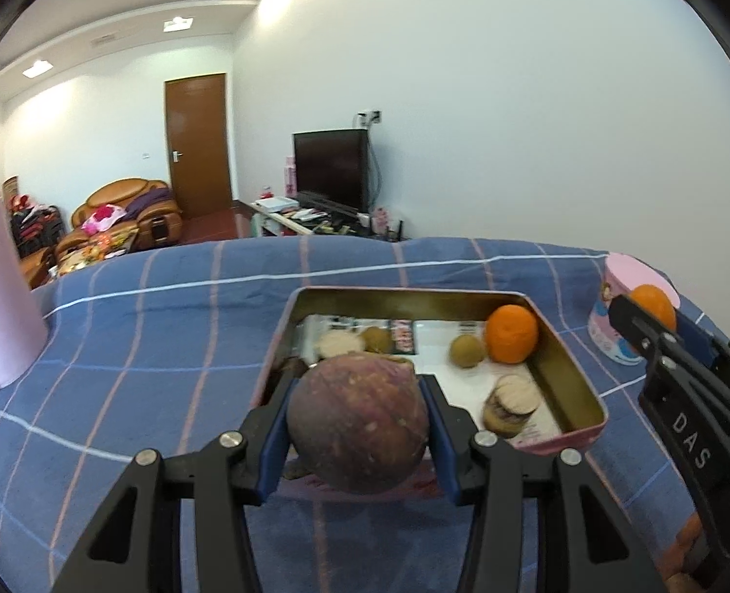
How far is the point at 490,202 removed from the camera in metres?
1.087

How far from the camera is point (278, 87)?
2.152 metres

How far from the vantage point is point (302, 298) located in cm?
23.7

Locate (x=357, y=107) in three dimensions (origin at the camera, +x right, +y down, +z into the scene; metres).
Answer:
(-0.036, -1.110, 1.498)

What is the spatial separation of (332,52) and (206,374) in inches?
83.19

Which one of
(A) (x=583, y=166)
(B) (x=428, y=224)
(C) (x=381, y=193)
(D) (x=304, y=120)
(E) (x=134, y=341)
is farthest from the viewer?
(D) (x=304, y=120)

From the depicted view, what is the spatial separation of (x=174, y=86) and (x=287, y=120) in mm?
2359

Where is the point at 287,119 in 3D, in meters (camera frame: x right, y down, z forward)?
(-0.649, -1.523, 2.166)

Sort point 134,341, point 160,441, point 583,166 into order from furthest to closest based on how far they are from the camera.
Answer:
point 583,166, point 134,341, point 160,441

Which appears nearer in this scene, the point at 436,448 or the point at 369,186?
the point at 436,448

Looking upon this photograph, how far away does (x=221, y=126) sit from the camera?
3372 mm

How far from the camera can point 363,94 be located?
142.8 centimetres

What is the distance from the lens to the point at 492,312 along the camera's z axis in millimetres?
256

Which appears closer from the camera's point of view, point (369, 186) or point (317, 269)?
point (317, 269)

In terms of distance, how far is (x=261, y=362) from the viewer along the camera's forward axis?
228 millimetres

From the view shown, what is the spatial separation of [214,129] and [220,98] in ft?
1.607

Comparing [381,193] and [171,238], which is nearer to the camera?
[381,193]

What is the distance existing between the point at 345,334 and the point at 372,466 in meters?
0.141

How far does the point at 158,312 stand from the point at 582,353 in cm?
43.0

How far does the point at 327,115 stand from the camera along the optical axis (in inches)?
68.75

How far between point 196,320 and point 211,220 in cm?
386.9

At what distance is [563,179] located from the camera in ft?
2.632

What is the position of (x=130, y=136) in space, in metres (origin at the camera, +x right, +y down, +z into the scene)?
(-3.035, -2.142, 2.569)
